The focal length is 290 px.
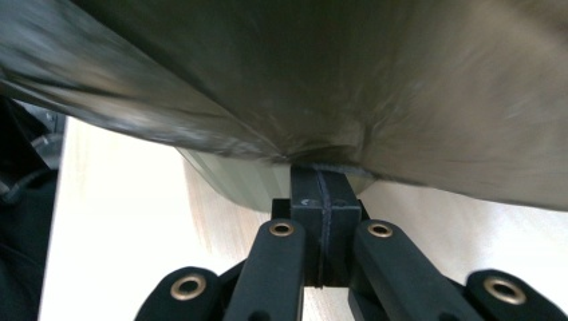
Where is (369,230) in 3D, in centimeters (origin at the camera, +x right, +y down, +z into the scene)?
(2.0, 1.7, 6.9)

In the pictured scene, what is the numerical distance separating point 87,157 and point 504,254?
0.300m

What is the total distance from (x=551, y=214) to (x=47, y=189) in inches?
17.84

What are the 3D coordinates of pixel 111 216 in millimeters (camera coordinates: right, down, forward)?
(-120, 39, 203)

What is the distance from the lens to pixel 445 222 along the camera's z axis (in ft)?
0.576

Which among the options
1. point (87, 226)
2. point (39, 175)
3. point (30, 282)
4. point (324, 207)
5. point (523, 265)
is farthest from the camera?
point (39, 175)

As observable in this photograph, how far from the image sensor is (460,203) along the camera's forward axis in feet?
0.593

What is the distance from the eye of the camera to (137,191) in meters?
0.212

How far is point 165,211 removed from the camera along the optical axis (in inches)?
7.90

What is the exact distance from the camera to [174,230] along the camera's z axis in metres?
0.192

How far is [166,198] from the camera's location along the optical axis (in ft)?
0.677

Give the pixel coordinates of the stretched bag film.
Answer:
[335,66]

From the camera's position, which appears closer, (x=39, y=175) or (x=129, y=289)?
(x=129, y=289)

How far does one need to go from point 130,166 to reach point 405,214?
20.3 centimetres

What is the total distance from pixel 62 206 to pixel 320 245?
0.219m

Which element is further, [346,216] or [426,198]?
[426,198]

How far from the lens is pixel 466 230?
17.1 centimetres

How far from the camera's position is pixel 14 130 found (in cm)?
40.4
